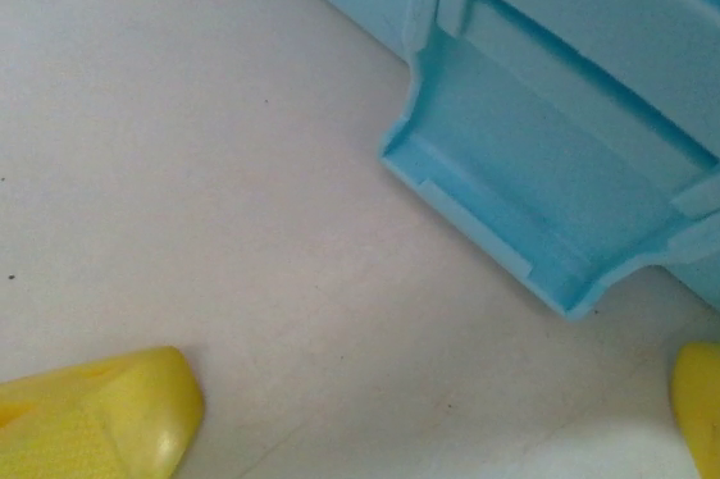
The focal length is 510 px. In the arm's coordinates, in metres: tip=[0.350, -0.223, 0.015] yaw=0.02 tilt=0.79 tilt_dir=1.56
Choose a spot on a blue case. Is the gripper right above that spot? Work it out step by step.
Blue case: pixel (610, 40)
Where the gripper would land: (419, 368)
Error right in the picture: about 0.019 m
Error up in the picture: about 0.034 m
Picture right, in the arm's axes = (cos(yaw), sin(yaw)) = (cos(0.02), sin(0.02)) = (1.000, 0.020)
Picture up, in the arm's axes = (-sin(yaw), cos(yaw)) = (-0.020, 1.000)
Move = error right * picture right + error up * picture up = 0.019 * (1.000, 0.020) + 0.034 * (-0.020, 1.000) = (0.018, 0.034) m
Target = tip + move = (0.350, -0.223) + (0.018, 0.034) = (0.368, -0.189) m
Length of the move = sqrt(0.018^2 + 0.034^2) = 0.038 m
Lined up (within 0.02 m)? 0.038 >= 0.02, so no
